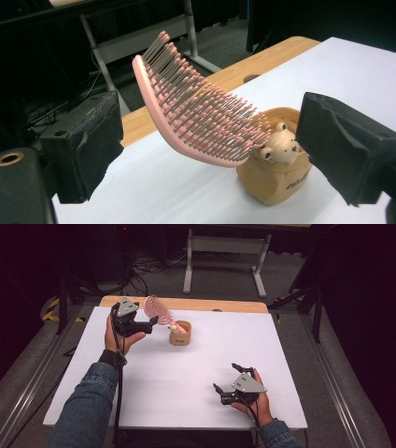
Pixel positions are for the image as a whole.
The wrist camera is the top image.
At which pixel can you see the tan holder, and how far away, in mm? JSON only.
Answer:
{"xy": [275, 180], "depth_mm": 211}

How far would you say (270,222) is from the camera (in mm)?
229

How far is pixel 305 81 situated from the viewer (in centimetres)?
41.1

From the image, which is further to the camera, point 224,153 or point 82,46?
point 82,46

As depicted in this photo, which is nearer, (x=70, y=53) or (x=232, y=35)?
(x=70, y=53)

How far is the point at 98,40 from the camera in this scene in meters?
1.458

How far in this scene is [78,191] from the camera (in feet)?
0.228

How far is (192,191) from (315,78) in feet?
1.043

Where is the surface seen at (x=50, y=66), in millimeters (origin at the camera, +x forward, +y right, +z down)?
(1296, -895, -276)

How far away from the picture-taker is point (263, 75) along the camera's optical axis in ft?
1.453

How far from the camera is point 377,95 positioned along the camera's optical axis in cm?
35.9

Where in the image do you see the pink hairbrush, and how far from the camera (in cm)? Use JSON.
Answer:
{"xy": [193, 112], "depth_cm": 12.7}

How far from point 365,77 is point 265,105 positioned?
201 mm

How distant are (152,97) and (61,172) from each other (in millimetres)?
52

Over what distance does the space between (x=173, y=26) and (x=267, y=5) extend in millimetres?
707

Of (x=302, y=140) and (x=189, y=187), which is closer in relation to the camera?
(x=302, y=140)

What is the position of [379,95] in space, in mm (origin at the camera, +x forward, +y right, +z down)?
(359, 299, -27)

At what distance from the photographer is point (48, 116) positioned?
1522 mm

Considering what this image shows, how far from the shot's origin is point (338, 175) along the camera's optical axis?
78 millimetres
